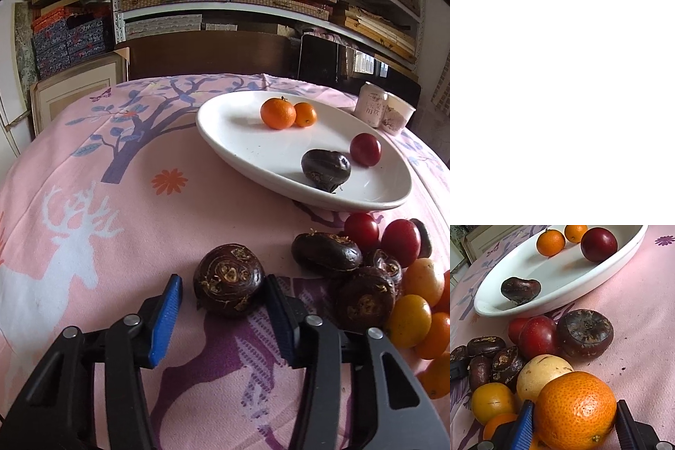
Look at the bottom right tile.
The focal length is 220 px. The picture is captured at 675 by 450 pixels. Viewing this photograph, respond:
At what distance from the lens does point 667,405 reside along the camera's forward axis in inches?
4.40

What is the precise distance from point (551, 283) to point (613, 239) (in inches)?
3.63

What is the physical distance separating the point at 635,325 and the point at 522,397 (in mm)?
101

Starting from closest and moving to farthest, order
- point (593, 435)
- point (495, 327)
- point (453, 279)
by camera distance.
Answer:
point (593, 435), point (495, 327), point (453, 279)

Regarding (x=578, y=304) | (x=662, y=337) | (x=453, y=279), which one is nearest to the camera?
(x=662, y=337)

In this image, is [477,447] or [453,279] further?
[453,279]

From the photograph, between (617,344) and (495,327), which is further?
(495,327)

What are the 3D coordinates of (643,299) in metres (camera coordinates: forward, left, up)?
(0.180, -0.070, 0.034)

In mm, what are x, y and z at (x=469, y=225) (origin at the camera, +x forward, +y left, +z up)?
(1423, 720, 865)

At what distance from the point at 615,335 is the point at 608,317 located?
2.4cm

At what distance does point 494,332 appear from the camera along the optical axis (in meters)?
0.277

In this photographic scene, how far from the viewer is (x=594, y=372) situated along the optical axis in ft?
0.517

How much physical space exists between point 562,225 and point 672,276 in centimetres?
25.4

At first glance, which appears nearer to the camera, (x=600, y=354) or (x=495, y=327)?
(x=600, y=354)

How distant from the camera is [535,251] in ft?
1.211

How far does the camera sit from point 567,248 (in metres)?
0.323

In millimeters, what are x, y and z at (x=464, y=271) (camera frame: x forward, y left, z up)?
(1506, 748, 511)

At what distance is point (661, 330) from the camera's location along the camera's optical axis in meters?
0.149

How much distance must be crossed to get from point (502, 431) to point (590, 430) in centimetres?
4.2

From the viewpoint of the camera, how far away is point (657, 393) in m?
0.120

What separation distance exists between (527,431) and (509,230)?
1.374 m

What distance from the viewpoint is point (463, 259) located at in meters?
1.484

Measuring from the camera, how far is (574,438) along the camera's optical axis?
0.098 metres
